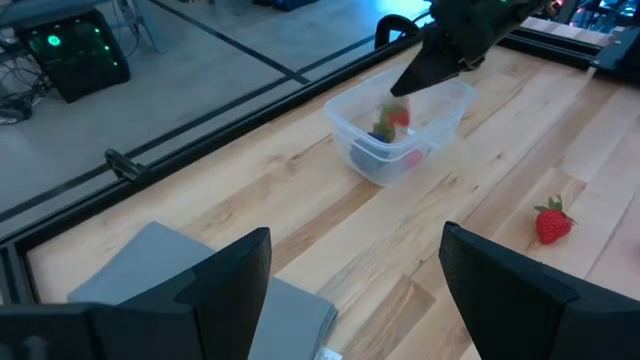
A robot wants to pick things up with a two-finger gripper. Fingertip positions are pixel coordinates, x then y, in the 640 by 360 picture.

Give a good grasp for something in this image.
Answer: [[516, 224], [579, 227]]

